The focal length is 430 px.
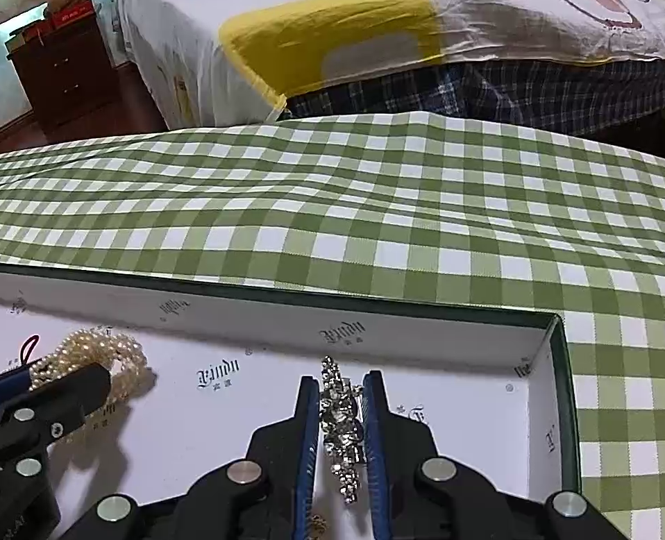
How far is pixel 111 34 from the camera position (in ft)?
5.65

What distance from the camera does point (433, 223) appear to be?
0.690ft

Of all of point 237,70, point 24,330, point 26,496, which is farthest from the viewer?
point 237,70

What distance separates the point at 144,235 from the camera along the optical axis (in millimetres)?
227

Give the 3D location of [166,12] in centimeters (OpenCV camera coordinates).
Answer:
(-23.1, -35.9, 48.0)

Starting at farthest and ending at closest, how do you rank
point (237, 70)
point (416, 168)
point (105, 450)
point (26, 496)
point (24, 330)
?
point (237, 70) → point (416, 168) → point (24, 330) → point (105, 450) → point (26, 496)

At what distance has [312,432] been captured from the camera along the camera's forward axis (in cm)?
9.2

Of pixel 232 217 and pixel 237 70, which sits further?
pixel 237 70

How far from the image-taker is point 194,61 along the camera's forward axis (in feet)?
1.25

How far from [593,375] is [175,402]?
173 millimetres

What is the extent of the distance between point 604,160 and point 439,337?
0.24m

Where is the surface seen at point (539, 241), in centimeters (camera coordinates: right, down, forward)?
(10.7, -1.6, 20.2)

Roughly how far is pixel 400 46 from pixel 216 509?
412mm

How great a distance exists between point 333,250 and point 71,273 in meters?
0.13

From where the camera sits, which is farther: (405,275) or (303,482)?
(405,275)

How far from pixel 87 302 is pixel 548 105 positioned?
0.61 metres

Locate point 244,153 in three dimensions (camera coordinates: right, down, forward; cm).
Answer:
(-6.5, -8.7, 30.4)

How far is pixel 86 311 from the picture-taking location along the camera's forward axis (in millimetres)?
188

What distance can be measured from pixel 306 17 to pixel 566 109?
44.6 cm

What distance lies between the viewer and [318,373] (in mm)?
163

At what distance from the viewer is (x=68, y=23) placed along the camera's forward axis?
1390 millimetres

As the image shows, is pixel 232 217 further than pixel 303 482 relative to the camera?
Yes

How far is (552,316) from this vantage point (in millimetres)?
131
